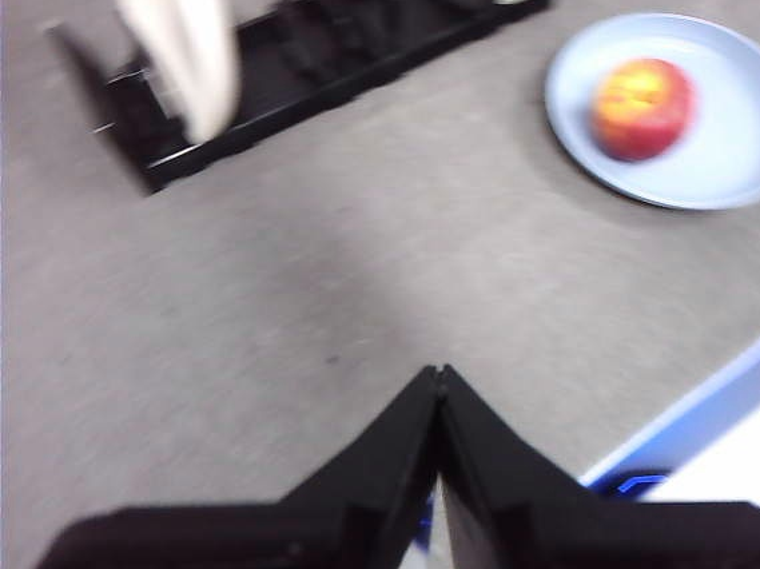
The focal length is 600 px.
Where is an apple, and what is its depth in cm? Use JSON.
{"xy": [643, 107], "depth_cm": 44.5}
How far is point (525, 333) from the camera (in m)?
0.42
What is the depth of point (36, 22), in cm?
57.0
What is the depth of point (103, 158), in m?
0.50
